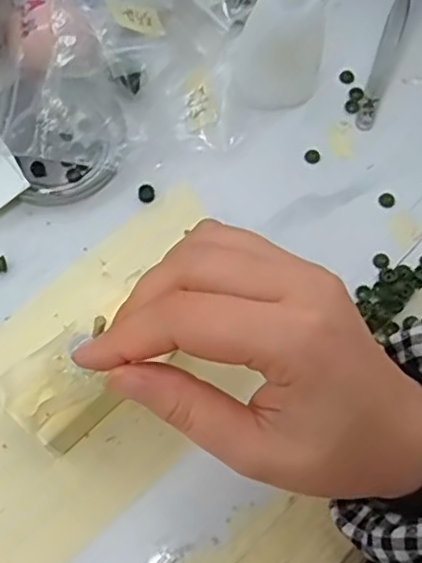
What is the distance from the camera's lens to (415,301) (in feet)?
1.026

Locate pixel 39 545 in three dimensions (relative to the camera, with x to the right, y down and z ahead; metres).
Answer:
(-0.077, 0.119, 0.267)

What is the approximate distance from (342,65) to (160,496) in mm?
262

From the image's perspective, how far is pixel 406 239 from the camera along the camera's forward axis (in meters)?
0.333

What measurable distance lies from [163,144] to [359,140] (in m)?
0.108

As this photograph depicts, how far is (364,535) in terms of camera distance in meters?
0.240

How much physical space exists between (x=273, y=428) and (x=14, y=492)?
0.457 feet

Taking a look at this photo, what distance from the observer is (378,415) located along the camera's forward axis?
20.4 cm

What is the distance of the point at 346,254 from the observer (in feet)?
1.070

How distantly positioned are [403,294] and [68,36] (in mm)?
209

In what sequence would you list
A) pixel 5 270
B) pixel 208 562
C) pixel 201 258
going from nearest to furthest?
pixel 201 258 → pixel 208 562 → pixel 5 270

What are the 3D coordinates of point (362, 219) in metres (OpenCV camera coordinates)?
(0.080, -0.032, 0.336)

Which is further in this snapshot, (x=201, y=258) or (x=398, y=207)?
(x=398, y=207)

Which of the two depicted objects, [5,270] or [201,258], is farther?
[5,270]

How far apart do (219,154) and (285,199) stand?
0.141 ft

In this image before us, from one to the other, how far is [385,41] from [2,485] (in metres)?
0.321

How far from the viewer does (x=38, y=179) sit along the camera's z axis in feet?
1.118

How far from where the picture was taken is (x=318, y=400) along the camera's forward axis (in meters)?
0.194

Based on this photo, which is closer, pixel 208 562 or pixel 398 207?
pixel 208 562

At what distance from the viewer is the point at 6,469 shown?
0.909ft

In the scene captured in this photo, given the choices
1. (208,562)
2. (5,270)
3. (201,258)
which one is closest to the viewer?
(201,258)

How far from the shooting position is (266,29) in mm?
318

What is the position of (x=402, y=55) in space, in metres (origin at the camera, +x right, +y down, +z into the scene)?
(0.110, -0.129, 0.376)
